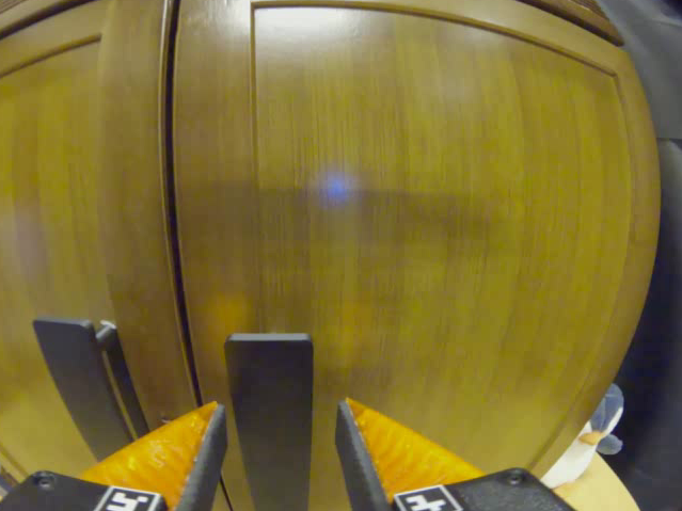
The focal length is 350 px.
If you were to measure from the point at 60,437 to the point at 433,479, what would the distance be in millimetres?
278

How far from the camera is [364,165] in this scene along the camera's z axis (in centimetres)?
14.4

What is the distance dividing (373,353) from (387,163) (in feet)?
0.335

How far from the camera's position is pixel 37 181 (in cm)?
12.2

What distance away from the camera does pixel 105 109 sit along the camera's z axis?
106 millimetres

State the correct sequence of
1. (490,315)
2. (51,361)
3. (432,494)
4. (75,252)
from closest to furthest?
(432,494) → (51,361) → (75,252) → (490,315)

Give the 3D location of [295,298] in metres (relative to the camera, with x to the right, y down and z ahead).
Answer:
(-0.021, 0.022, 0.154)

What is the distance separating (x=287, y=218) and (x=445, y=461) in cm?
12.3

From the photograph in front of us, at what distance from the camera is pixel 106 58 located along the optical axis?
3.88 inches

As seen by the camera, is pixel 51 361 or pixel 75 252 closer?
pixel 51 361

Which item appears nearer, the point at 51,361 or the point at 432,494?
the point at 432,494

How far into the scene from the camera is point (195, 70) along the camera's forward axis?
0.395 ft

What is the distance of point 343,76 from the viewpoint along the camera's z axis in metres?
0.133

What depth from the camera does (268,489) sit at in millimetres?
154

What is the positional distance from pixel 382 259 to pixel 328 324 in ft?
0.142

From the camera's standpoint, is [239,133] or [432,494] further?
[239,133]

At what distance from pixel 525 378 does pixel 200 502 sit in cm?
19.4

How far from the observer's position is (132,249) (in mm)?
134

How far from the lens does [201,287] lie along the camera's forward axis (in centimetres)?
14.5

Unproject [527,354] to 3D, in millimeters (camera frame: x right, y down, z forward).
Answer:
(114, 63, 174)

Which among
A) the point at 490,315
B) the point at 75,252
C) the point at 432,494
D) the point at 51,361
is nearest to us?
the point at 432,494

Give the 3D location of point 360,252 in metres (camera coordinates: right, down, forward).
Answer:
(0.009, -0.002, 0.154)
